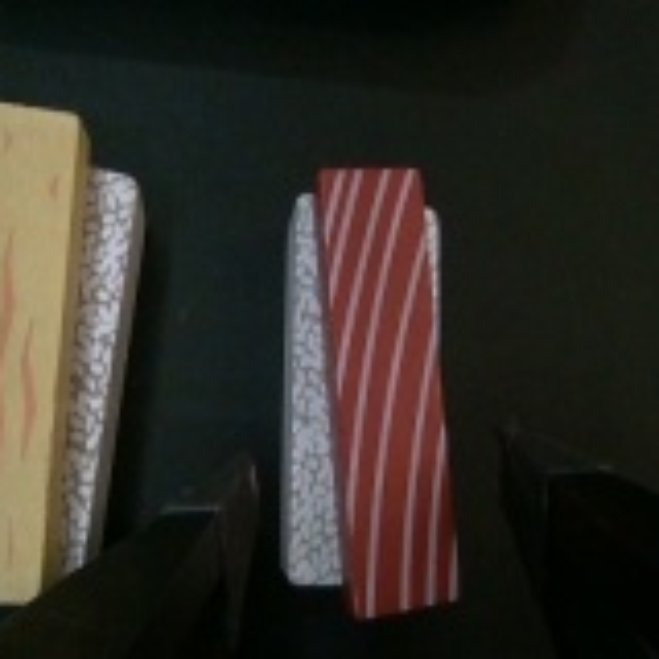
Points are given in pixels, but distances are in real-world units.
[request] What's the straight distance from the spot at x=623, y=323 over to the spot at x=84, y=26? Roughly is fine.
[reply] around 6 inches
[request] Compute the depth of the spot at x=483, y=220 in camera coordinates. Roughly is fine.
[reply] around 7 inches
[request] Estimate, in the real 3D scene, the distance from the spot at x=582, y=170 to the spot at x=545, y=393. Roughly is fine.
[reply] around 2 inches
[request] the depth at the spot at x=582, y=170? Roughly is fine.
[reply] around 7 inches
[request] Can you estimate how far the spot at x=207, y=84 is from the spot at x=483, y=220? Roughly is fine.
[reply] around 3 inches
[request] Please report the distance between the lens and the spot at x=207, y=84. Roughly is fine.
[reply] around 7 inches
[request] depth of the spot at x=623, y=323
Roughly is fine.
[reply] around 7 inches
